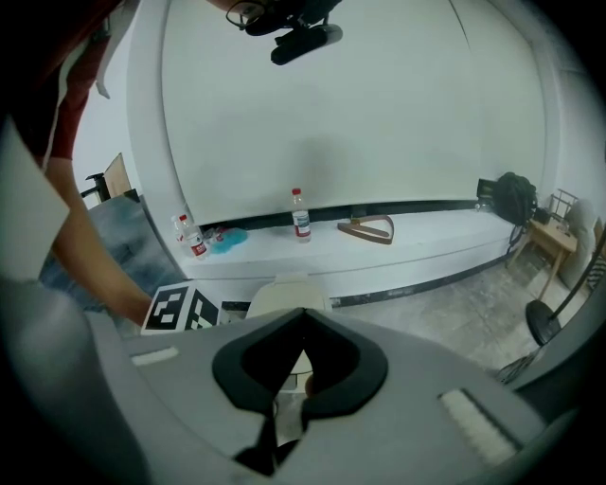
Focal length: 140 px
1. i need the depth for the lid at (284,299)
around 14.4 in
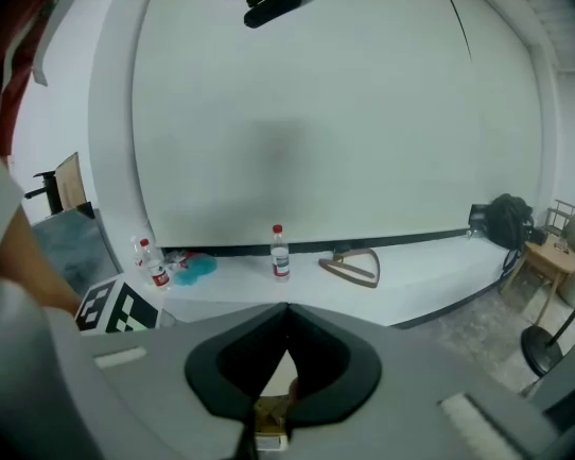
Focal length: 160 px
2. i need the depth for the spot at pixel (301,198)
around 23.3 in
